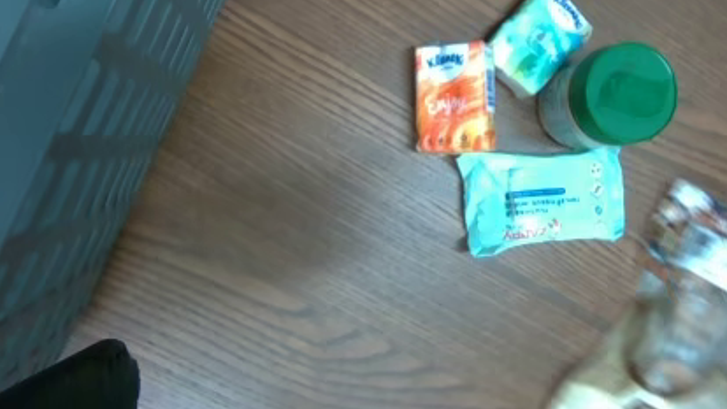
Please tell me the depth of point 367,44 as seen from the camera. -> Maybe 409 millimeters.
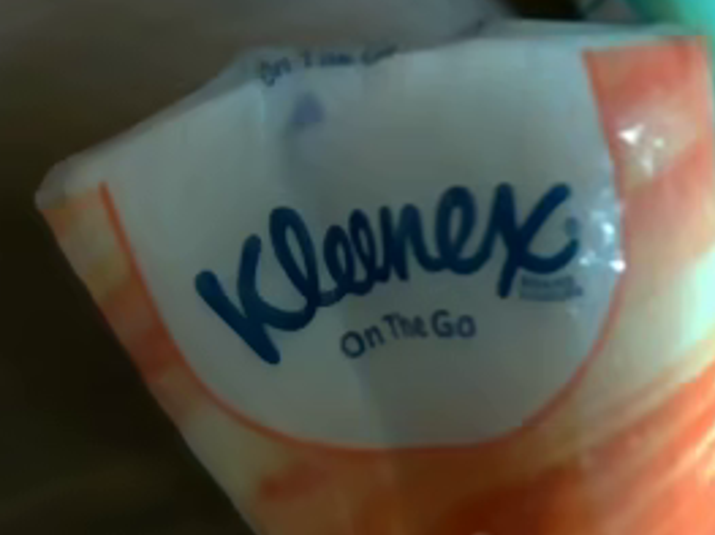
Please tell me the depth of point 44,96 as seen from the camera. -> Maybe 91 millimeters.
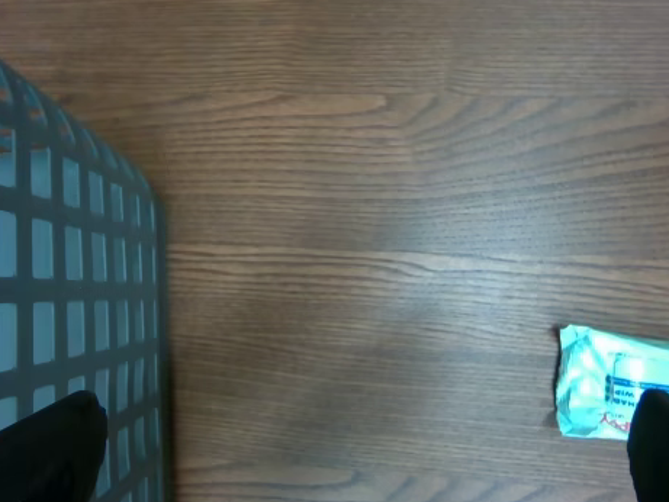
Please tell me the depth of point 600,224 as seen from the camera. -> Maybe 336 millimeters.
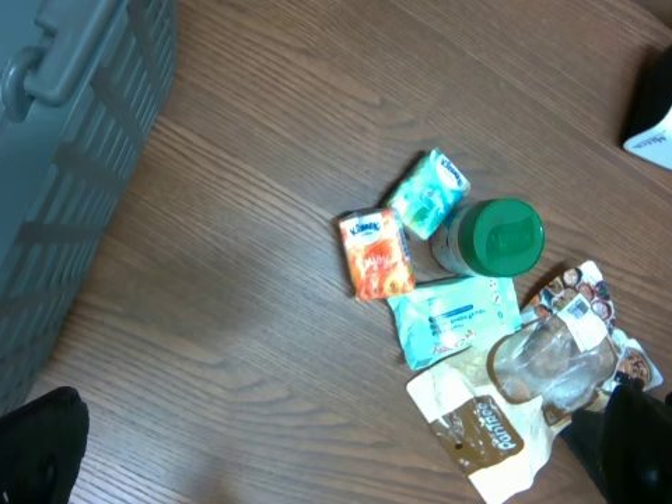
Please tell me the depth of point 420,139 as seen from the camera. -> Maybe 443 millimeters.
